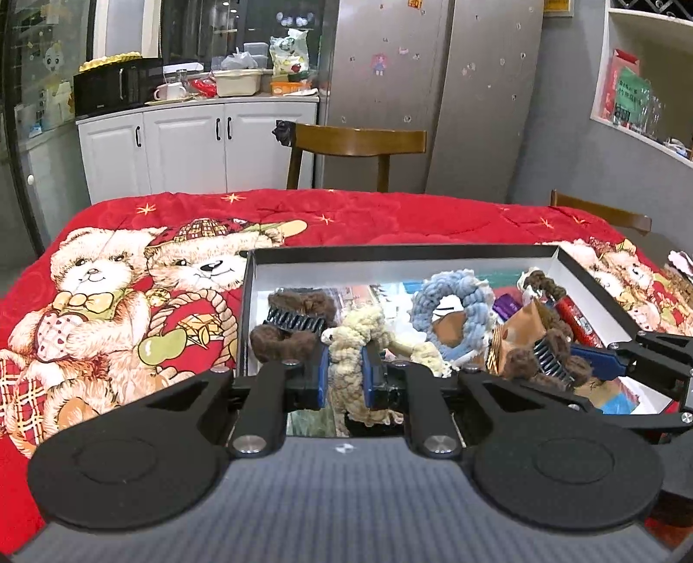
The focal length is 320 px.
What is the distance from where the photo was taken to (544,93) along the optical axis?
1.127 meters

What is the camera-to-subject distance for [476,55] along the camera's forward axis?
1.029m

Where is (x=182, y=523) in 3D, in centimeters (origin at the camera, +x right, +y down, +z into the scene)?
(-2.6, 4.0, 3.5)

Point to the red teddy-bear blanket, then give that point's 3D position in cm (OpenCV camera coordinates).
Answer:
(143, 277), at (-18.7, 0.5, 25.7)

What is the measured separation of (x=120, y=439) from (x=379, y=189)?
3.551 ft

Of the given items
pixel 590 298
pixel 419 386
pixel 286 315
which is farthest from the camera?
pixel 590 298

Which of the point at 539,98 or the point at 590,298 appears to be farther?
the point at 539,98

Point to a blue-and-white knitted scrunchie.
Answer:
(451, 308)

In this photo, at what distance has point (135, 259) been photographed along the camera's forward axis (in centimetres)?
27.6

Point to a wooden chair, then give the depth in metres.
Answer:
(355, 145), 0.935 metres

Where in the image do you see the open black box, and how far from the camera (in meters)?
[459,253], 0.280 meters

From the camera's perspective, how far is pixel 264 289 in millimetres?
244

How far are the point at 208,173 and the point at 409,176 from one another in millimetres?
996

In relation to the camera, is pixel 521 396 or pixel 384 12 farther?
pixel 384 12

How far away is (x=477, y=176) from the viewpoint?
1.357m

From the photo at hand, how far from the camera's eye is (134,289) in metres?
0.241

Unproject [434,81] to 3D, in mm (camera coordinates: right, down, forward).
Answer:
(345, -756, 1088)

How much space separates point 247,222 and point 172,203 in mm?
124

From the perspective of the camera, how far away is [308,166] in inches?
60.17

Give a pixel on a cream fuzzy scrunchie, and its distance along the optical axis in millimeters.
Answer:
(353, 342), 144 millimeters

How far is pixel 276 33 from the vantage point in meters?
1.503

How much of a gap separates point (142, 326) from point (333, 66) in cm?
113.9

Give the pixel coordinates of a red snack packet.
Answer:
(578, 323)
